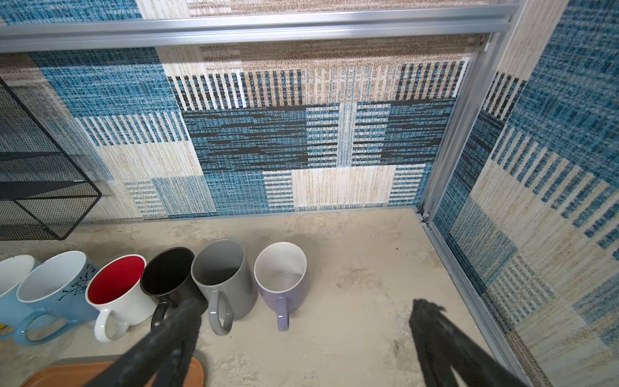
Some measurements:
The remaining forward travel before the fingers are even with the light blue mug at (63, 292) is 6.5 inches.
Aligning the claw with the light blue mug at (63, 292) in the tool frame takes 14.0 inches left and 7.2 inches down.
